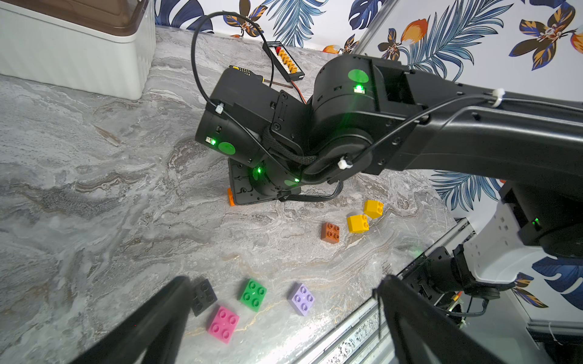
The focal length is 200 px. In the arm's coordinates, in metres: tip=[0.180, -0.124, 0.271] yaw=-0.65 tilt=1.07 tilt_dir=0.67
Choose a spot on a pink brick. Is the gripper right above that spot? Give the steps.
Pink brick: at (223, 324)
Going straight down, the gripper lands at: (216, 300)
Error right in the image ≈ 0.014 m
Error up in the image ≈ -0.027 m
Image right, in the arm's axes = (cos(yaw), sin(yaw)) = (cos(-0.65), sin(-0.65)) = (0.796, -0.605)
Image up, in the arm's axes = (-sin(yaw), cos(yaw)) = (0.605, 0.796)
Move = error right · image right + error up · image up = 0.014 · (0.796, -0.605) + (-0.027) · (0.605, 0.796) = (-0.005, -0.030) m
Target = tip + move = (0.180, -0.124) + (-0.005, -0.030) = (0.175, -0.154) m
Distance to move = √((-0.005)² + (-0.030)²) = 0.030 m
Lined up (within 0.02 m)? 0.030 ≥ 0.02, so no
